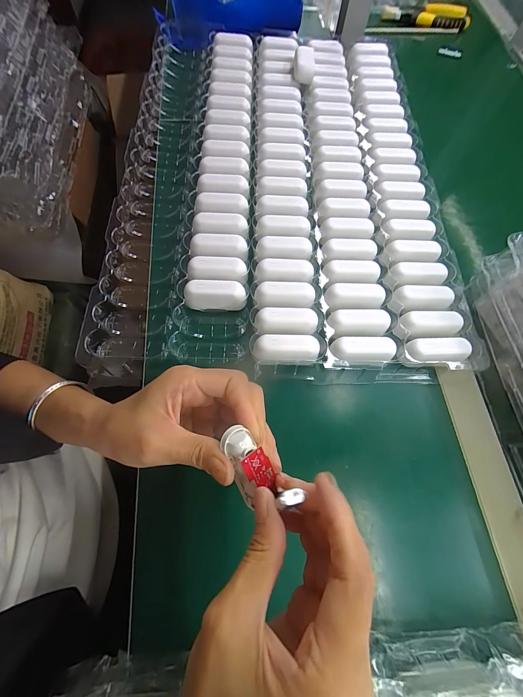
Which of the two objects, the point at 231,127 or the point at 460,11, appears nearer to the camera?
the point at 231,127

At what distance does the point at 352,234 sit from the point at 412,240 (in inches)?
2.79

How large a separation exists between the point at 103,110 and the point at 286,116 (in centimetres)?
114.9

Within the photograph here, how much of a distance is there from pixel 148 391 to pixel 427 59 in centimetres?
86.4

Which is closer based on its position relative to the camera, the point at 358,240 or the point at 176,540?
the point at 176,540

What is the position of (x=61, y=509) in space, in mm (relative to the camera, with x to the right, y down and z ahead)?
(-202, 163, 292)

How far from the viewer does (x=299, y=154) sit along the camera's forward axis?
37.4 centimetres

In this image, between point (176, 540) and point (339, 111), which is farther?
point (339, 111)

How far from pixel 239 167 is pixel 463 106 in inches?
24.81

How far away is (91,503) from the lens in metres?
0.324

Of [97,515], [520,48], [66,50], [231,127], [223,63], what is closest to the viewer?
[97,515]

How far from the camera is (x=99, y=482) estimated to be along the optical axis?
13.31 inches

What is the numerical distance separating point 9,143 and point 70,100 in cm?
35.7

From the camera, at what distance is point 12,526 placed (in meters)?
0.258

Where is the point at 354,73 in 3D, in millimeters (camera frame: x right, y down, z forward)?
(141, -417, 439)

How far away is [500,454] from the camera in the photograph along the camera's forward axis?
277 mm

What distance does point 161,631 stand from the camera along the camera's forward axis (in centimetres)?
24.3

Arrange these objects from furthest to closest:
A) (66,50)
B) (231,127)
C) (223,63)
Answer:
(66,50) → (223,63) → (231,127)

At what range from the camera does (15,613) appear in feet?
0.666

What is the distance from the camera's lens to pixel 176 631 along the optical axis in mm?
244

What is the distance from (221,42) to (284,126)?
198mm

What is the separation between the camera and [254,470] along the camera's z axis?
16.9cm

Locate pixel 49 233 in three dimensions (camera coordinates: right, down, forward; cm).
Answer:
(-51.2, -27.8, 70.1)
